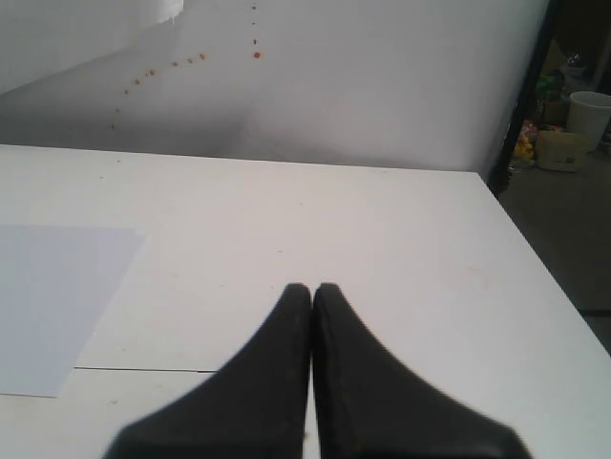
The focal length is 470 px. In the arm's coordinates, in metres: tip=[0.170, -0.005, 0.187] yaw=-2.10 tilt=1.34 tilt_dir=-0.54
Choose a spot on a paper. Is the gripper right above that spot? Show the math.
Paper: at (62, 274)
Where the gripper would land: below the picture
Offset right in the picture ≈ -0.216 m
Offset up in the picture ≈ 0.266 m
Picture right, in the arm's axes = (cos(yaw), sin(yaw)) = (cos(-2.10), sin(-2.10)) = (-0.505, -0.863)
Picture up, in the arm's axes = (-sin(yaw), cos(yaw)) = (0.863, -0.505)
Move = offset right * picture right + offset up * picture up = -0.216 * (-0.505, -0.863) + 0.266 * (0.863, -0.505) = (0.339, 0.052) m
Goal = tip + move = (0.170, -0.005) + (0.339, 0.052) = (0.509, 0.047) m
Distance to move = sqrt(0.339^2 + 0.052^2) = 0.343 m
Lined up (within 0.02 m)? 0.343 >= 0.02, so no
